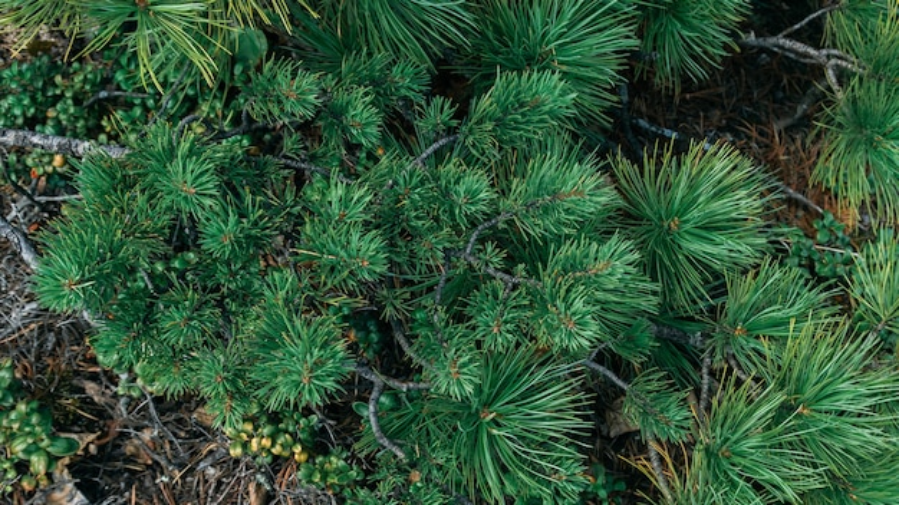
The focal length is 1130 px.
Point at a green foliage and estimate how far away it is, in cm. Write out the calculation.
Position in the image: (694, 218)
Edge pixels: (690, 148), (698, 309)
Span in the image = √((698 − 690)² + (309 − 148)²) = 161 px
Physical span ≈ 16.7 cm
Distance = focal length × physical span / span in the image = 1130 × 16.7 / 161 = 117.2 cm
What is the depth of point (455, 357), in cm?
99.4
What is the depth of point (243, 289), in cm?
102.6
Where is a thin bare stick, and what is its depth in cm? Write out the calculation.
Position in the image: (809, 56)
Edge pixels: (747, 35), (863, 72)
Span in the image = √((863 − 747)² + (72 − 35)²) = 122 px
Physical span ≈ 14.3 cm
Distance = focal length × physical span / span in the image = 1130 × 14.3 / 122 = 132.5 cm
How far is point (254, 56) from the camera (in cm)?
116.0
